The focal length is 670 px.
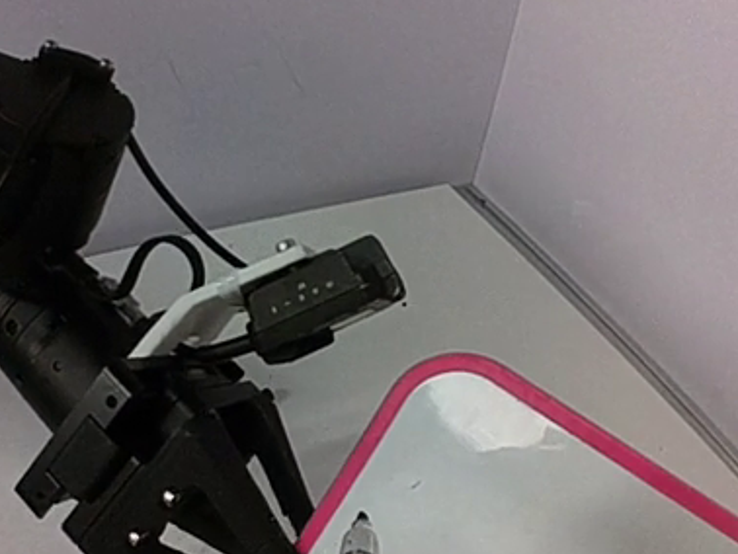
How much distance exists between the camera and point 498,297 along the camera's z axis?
62.5 cm

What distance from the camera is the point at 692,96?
0.517 meters

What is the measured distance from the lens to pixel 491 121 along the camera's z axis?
76.4 centimetres

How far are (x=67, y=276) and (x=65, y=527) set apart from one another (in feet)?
0.323

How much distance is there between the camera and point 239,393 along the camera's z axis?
0.829 ft

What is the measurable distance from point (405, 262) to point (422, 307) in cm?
6.1

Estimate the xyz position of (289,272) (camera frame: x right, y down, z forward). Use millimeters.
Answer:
(-27, -2, 228)

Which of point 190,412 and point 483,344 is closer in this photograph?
point 190,412

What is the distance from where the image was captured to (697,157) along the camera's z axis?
528 millimetres

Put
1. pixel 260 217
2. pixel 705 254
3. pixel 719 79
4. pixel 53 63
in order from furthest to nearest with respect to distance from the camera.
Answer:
pixel 260 217
pixel 705 254
pixel 719 79
pixel 53 63

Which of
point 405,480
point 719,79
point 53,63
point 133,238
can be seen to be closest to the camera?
point 405,480

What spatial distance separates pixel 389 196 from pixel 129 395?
23.02 inches

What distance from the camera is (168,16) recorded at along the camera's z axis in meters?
0.507

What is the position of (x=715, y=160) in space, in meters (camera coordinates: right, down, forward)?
(0.292, -0.097, 0.511)

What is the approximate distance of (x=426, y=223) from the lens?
27.68 inches

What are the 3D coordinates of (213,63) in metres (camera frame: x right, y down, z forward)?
(-0.134, -0.186, 0.556)

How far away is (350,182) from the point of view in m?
0.721

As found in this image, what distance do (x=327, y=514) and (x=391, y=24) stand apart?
51.5 centimetres

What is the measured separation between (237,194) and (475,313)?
25.9cm

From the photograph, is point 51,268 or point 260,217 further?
point 260,217

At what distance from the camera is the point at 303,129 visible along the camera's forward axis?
25.41 inches

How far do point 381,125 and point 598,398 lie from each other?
0.351 metres

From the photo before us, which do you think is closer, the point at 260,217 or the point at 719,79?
the point at 719,79
